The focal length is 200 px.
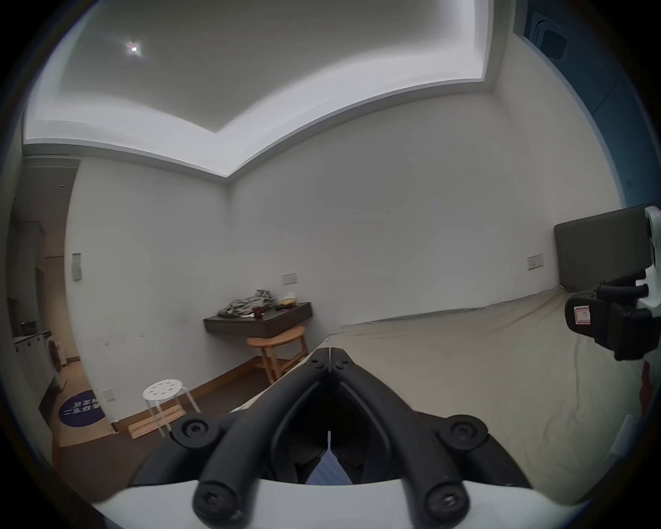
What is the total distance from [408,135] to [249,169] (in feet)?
5.801

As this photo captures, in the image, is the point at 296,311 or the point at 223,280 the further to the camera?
the point at 223,280

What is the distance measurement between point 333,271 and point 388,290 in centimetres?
49.7

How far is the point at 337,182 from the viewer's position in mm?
1630

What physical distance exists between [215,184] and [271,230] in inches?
41.71

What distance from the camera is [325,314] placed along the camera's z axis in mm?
1751

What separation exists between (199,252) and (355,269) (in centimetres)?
159.9

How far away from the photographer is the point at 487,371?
0.526 meters

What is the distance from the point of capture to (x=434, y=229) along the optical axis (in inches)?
52.47

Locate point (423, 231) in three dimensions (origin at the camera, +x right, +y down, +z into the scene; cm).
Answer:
(70.3, -25.6, 137.0)

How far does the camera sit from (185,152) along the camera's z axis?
164.4 cm

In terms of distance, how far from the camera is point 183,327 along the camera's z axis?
143.4 centimetres

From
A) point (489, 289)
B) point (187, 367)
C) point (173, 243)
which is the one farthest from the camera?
point (173, 243)

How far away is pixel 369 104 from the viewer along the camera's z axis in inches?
52.64

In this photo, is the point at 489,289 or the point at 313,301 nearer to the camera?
the point at 489,289

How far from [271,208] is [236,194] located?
67.3cm

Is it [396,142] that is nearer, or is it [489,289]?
[489,289]

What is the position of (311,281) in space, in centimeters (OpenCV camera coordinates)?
(-17.8, 14.7, 178.6)

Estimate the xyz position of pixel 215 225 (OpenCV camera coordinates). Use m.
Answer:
(-1.346, -0.473, 2.003)

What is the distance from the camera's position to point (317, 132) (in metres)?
1.648

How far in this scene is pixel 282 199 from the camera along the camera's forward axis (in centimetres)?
187.6

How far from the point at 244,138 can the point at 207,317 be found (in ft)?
6.624

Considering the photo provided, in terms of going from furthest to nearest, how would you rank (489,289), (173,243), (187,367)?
1. (173,243)
2. (187,367)
3. (489,289)
